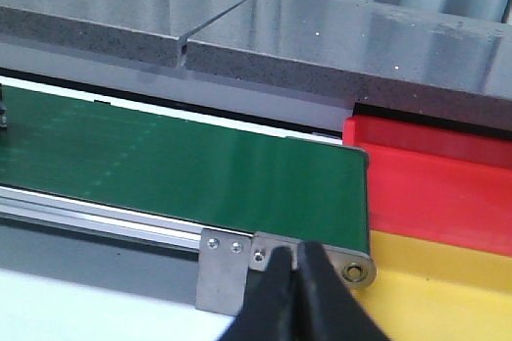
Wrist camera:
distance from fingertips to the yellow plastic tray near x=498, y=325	0.305 m
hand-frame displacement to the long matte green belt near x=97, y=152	Left 0.155 m, down 0.061 m and forward 0.248 m
